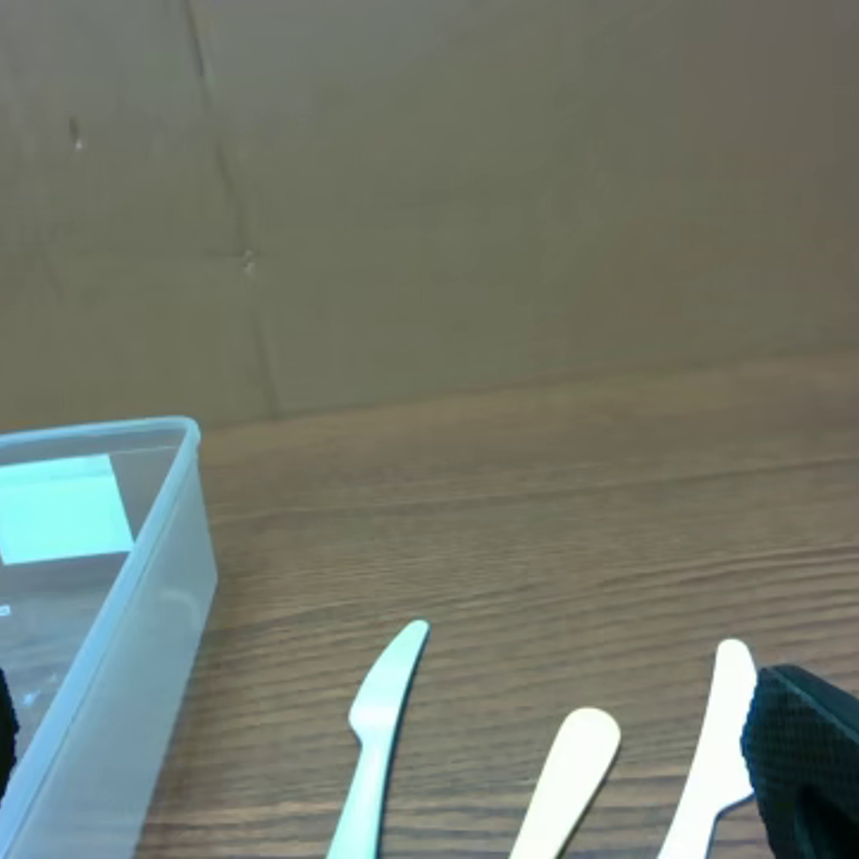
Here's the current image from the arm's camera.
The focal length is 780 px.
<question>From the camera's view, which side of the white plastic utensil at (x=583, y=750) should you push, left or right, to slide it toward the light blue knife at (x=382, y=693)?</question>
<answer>right</answer>
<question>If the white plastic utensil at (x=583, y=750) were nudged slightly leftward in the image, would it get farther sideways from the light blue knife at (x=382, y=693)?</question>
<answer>no</answer>
